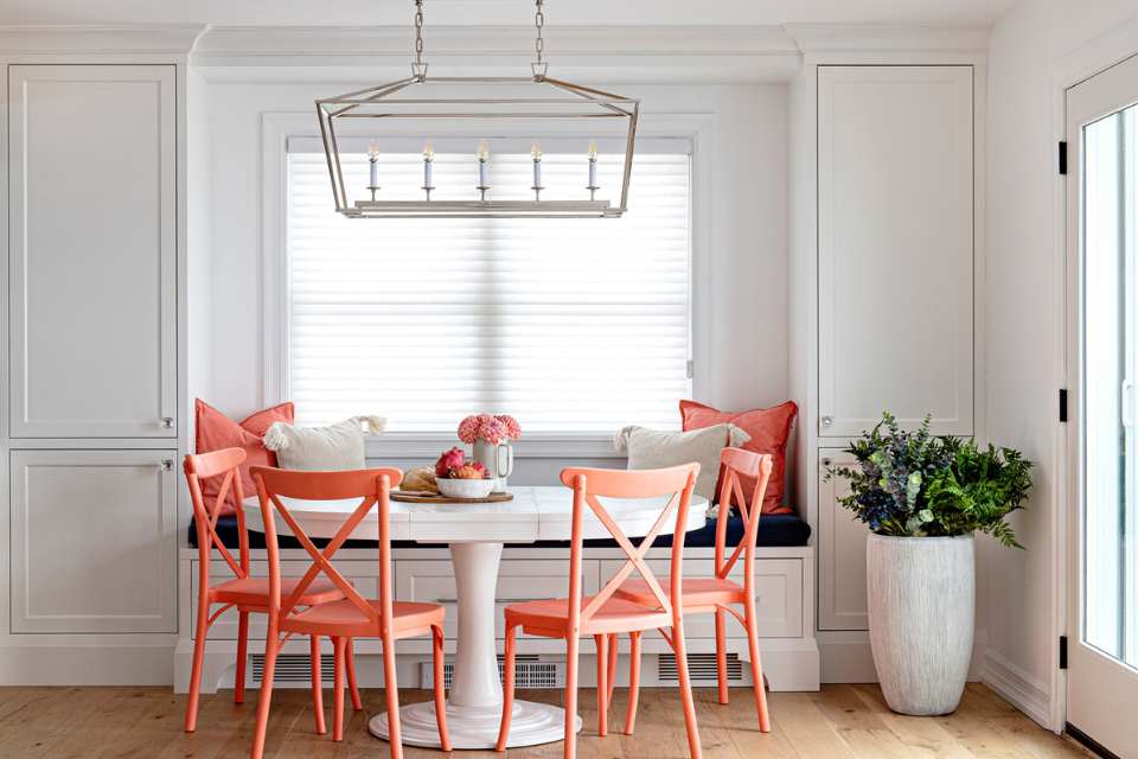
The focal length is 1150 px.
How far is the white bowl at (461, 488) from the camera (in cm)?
351.4
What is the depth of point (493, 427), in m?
3.689
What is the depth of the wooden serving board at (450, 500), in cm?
352.9
